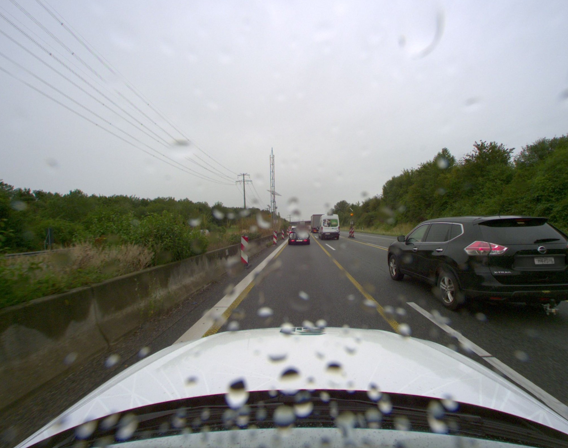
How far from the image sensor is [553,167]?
18.8 meters

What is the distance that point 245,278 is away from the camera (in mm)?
8061

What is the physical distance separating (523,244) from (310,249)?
562 inches

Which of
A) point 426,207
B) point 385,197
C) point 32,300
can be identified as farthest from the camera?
point 385,197

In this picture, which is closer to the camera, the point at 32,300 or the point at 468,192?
the point at 32,300

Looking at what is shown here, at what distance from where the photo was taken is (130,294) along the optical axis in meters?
4.34

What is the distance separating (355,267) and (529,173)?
24978mm

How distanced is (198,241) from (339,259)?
6.77m

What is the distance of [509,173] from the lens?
24888mm

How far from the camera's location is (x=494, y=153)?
1095 inches

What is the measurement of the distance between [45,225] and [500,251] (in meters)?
36.6

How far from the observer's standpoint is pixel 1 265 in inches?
111

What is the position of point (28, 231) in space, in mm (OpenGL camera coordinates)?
(-23656, -706, -26735)

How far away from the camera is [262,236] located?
21.6m

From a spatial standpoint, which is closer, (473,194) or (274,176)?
(473,194)

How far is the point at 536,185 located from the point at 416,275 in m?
19.9

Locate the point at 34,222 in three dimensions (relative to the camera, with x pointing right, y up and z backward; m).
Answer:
(-27.80, 0.17, -32.17)

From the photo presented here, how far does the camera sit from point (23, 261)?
3.65m

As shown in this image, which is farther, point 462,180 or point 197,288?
point 462,180

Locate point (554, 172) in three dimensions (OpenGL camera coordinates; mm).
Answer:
(19533, 3648, -18569)

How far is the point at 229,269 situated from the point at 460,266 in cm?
693

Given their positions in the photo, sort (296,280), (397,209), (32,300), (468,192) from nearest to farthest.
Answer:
(32,300) < (296,280) < (468,192) < (397,209)

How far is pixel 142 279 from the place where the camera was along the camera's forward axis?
15.3 feet
